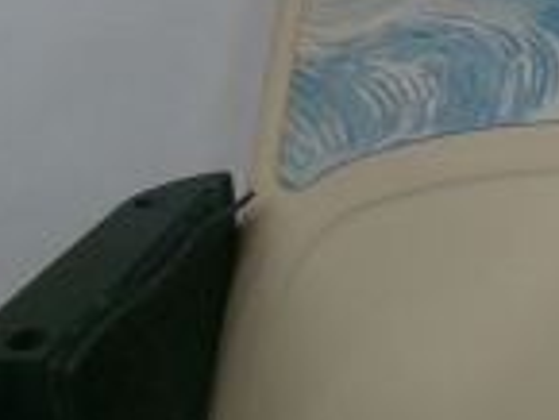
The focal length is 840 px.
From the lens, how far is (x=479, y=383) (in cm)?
7.5

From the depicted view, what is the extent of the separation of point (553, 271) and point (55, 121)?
78 millimetres

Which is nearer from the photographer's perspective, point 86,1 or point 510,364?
point 510,364

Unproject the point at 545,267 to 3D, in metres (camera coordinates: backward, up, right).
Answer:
(-0.078, -0.006, 0.025)

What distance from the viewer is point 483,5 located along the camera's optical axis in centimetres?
9.2

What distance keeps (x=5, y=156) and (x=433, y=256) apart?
7.0cm

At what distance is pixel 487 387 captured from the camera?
2.96 inches

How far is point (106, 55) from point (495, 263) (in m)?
0.075

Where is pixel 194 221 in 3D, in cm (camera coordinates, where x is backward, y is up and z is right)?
(-8.7, -0.1, -0.8)

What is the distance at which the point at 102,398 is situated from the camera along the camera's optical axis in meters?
0.070

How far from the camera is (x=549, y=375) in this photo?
7.4cm

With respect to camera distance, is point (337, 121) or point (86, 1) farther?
point (86, 1)

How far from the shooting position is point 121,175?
0.122 metres

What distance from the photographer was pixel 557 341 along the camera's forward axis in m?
0.075

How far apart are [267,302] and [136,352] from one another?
0.051ft

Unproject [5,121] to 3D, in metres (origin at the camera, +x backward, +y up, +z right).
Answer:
(-0.130, 0.013, -0.037)

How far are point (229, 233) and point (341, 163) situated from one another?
1.4 cm

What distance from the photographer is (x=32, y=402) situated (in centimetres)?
6.6

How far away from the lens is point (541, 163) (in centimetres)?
8.1

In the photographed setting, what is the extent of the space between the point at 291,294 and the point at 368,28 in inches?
1.24
